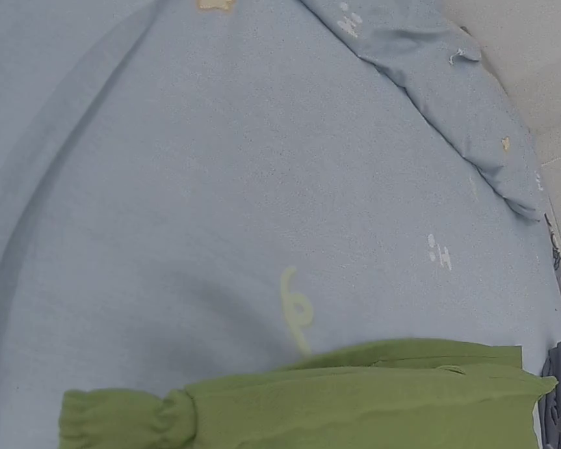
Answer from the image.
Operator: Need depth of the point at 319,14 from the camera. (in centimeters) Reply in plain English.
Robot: From where the picture was taken, the point at 319,14 is about 35.0 cm away.
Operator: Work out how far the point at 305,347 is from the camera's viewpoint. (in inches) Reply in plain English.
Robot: The point at 305,347 has a depth from the camera of 7.2 in.
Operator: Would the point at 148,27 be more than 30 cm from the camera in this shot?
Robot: No
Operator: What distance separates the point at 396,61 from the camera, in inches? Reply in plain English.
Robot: The point at 396,61 has a depth from the camera of 15.6 in.
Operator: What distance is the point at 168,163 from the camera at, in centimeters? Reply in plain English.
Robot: The estimated depth of the point at 168,163 from the camera is 18.0 cm.
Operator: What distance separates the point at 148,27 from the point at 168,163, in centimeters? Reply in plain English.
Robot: The distance of the point at 148,27 from the point at 168,163 is about 9.8 cm.
